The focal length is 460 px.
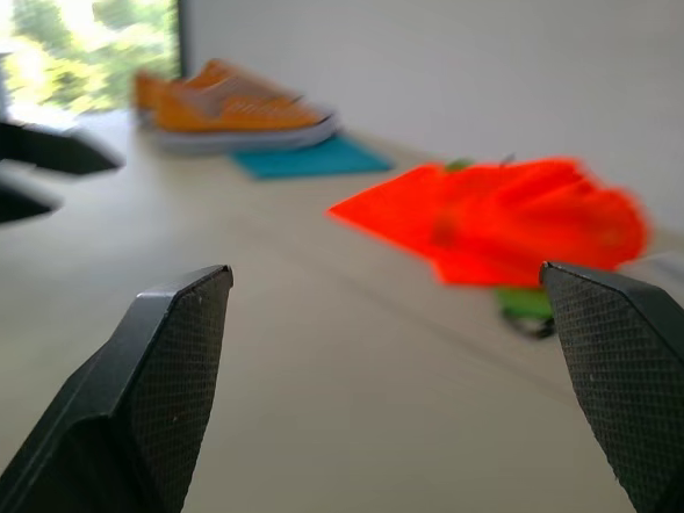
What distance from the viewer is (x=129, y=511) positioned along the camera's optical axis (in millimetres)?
61

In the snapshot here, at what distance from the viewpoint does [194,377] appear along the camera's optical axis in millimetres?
77

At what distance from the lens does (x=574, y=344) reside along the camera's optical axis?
8.7 cm

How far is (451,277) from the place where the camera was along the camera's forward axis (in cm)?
37.8

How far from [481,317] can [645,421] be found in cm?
27.5

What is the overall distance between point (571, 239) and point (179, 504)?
0.387m

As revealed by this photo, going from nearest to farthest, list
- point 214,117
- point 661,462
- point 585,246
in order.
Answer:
1. point 661,462
2. point 585,246
3. point 214,117

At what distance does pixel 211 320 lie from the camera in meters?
0.087

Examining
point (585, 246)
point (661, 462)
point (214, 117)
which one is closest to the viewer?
point (661, 462)

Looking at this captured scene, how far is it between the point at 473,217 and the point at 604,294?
0.343m

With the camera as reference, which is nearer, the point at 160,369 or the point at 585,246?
the point at 160,369

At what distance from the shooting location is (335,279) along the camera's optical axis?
14.28 inches

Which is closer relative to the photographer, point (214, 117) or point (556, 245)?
point (556, 245)

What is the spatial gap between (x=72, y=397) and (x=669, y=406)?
0.080 meters

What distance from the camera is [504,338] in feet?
1.025

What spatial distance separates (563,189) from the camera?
0.401m

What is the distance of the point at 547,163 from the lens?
421mm

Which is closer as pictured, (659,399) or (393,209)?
(659,399)

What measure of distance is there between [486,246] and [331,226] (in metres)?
0.151

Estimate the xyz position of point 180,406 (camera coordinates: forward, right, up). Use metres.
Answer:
(0.071, -0.025, -0.023)

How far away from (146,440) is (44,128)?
26.9cm

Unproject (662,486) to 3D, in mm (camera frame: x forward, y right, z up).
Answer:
(63, 45, -32)

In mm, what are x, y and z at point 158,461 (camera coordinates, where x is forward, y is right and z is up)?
(63, -26, -29)
